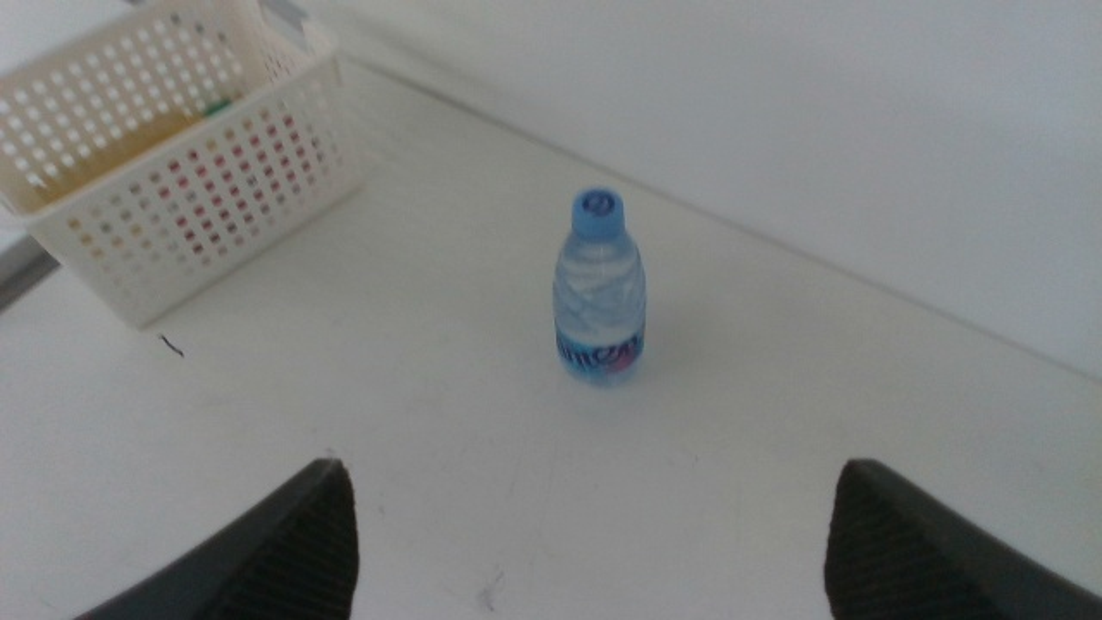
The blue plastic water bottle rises eighteen centimetres from the table.
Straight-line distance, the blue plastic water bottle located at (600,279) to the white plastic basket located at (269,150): thirty centimetres.
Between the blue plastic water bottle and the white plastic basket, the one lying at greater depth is the white plastic basket.
